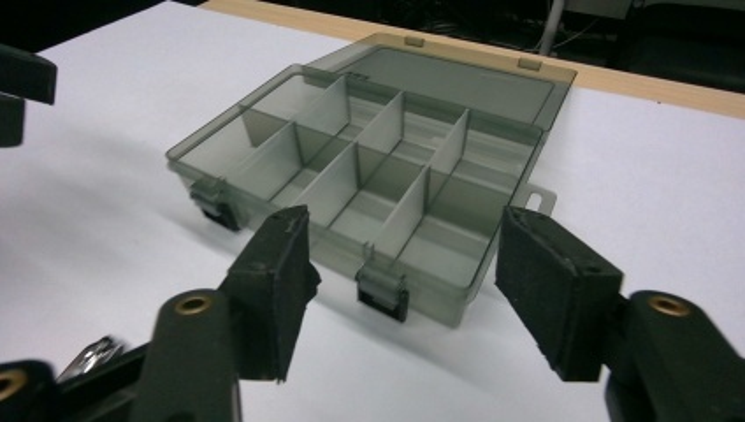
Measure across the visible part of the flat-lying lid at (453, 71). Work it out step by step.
Physical span ≈ 20.6 cm
Edges: (353, 44), (562, 100)
Span in pixels = √((562 − 353)² + (100 − 44)²) = 216 px
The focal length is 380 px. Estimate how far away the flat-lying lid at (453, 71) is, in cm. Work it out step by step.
Depth = focal length × physical span ÷ span in pixels = 380 × 20.6 ÷ 216 = 36.2 cm
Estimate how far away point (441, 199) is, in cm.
22.4
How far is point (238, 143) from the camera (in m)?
0.28
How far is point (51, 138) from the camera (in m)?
0.32
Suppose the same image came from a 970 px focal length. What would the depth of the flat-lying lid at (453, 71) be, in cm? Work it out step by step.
Depth = focal length × physical span ÷ span in pixels = 970 × 20.6 ÷ 216 = 92.5 cm
